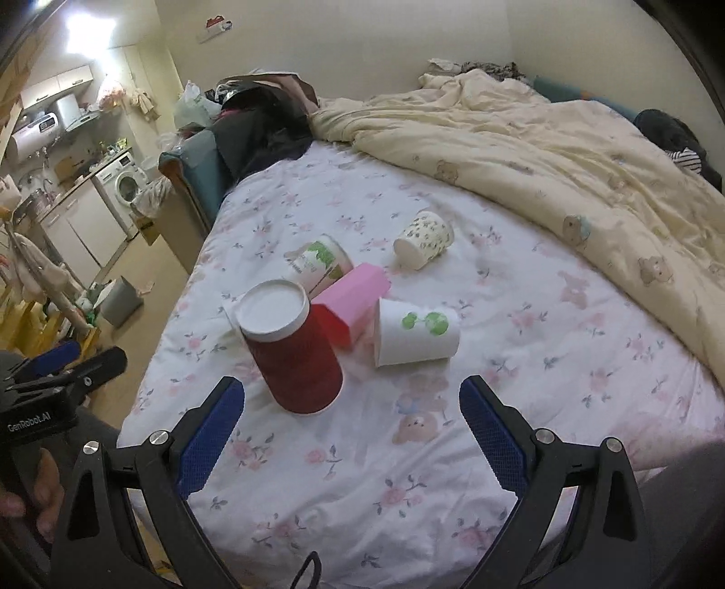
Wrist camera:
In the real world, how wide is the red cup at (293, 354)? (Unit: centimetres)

6.1

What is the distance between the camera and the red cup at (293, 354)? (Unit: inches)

8.4

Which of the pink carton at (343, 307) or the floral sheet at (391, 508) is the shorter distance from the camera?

floral sheet

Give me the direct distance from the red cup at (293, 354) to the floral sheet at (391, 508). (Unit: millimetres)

155

